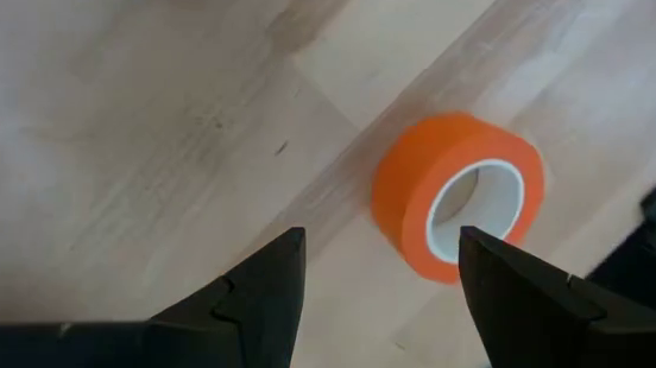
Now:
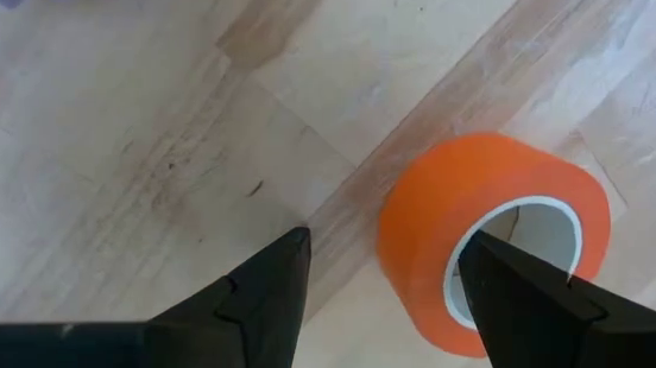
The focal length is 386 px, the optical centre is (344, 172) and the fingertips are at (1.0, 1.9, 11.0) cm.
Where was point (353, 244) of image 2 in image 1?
[353, 195]
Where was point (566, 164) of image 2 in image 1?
[514, 137]
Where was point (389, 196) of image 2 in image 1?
[384, 156]
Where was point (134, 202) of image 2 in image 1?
[186, 154]
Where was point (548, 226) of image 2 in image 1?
[501, 182]
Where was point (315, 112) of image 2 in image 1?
[333, 87]
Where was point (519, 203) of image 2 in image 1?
[480, 165]
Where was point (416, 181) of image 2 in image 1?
[405, 144]
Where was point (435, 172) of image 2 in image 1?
[421, 137]
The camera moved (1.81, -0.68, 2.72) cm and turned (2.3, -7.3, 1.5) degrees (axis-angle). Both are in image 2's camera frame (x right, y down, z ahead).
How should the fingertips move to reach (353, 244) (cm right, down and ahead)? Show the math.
In image 1: (353, 195)
Lens distortion: small
Corrected for the turn = (353, 195) rotated by (-2.3, 7.3, -1.5) degrees = (404, 210)
Shift in x = 404 - 353 = 51 px
Pixels from centre = 404 - 344 = 60 px
Depth = (focal length · move right - pixels from centre · move ahead) / shift = (386 · 1.81 - 60 · 2.72) / 51 = (698.66 - 163.2) / 51 = 535.46 / 51 = 10.5 cm
Right of the camera = (x - centre x) · depth / focal length = (353 - 344) · 10.5 / 386 = 0.2 cm
Down from the camera = (y - centre y) · depth / focal length = (244 - 172) · 10.5 / 386 = 2.0 cm
Offset = (right, down, depth) - fingertips = (0.2, 2.0, 10.5) - (1.0, 1.9, 11.0) = (-0.8, 0.1, -0.5) cm
Between the fingers? yes
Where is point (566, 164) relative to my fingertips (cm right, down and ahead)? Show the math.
In image 1: (514, 137)
Lens distortion: small
Corrected for the turn = (514, 137) rotated by (-2.3, 7.3, -1.5) degrees = (575, 145)
Shift in y = 145 - 164 = -19 px
Pixels from centre = 145 - 172 = -27 px
Depth = (focal length · move down - pixels from centre · move ahead) / shift = (386 · (-0.68) - (-27) · 2.72) / (-19) = (-262.48 - (-73.44)) / (-19) = -189.04 / (-19) = 9.9 cm
Right of the camera = (x - centre x) · depth / focal length = (566 - 344) · 9.9 / 386 = 5.7 cm
Down from the camera = (y - centre y) · depth / focal length = (164 - 172) · 9.9 / 386 = -0.2 cm
Offset = (right, down, depth) - fingertips = (5.7, -0.2, 9.9) - (1.0, 1.9, 11.0) = (4.7, -2.1, -1.1) cm
Between the fingers? no
